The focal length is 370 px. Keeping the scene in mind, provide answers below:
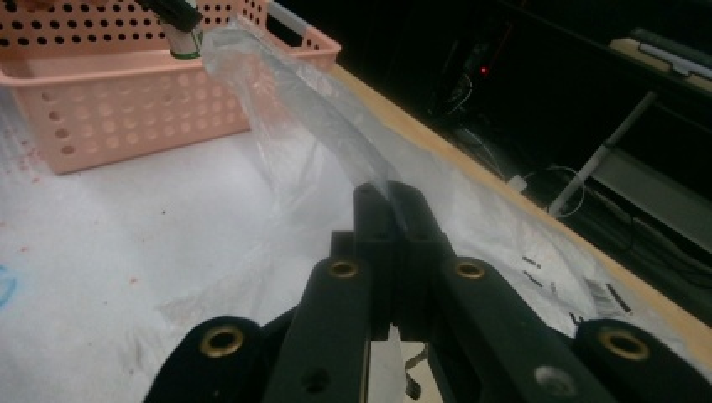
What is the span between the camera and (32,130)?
0.249 m

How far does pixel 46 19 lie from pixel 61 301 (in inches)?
12.54

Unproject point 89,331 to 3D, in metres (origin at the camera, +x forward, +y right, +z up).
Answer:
(0.207, -0.152, -0.074)

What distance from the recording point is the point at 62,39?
0.389 m

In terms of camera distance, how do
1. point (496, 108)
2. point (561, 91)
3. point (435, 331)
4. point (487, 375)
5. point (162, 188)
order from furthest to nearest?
point (496, 108) > point (561, 91) > point (162, 188) > point (435, 331) > point (487, 375)

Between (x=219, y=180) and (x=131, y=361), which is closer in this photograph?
(x=131, y=361)

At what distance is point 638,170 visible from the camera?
1332 millimetres

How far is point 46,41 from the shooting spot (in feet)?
1.250

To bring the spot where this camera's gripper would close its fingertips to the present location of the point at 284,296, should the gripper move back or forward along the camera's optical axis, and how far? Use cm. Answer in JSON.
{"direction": "forward", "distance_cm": 14.1}

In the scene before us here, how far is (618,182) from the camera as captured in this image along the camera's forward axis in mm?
1389

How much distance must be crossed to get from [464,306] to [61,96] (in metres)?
0.296

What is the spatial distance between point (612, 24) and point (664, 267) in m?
1.011

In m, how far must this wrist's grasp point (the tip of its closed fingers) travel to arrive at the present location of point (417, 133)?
0.412

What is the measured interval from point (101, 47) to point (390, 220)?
18.60 inches

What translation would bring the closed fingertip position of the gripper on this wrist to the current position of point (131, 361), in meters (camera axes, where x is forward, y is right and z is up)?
(0.089, -0.133, -0.081)

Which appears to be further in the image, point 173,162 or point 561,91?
point 561,91

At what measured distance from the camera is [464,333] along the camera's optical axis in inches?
2.37

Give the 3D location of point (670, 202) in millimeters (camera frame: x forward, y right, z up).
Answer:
(1299, 1137, 1)

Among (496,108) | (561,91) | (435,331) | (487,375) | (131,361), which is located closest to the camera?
(487,375)

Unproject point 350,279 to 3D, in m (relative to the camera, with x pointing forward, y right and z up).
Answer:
(0.069, -0.001, -0.015)

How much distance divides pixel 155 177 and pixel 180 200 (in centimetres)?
3.5

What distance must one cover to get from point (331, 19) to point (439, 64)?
474 mm

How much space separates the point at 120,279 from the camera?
9.21 inches

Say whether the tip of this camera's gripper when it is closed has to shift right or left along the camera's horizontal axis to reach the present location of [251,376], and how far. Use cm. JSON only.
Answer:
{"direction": "left", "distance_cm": 2.4}

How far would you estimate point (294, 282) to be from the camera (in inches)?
10.38

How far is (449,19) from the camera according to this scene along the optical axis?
1.361 meters
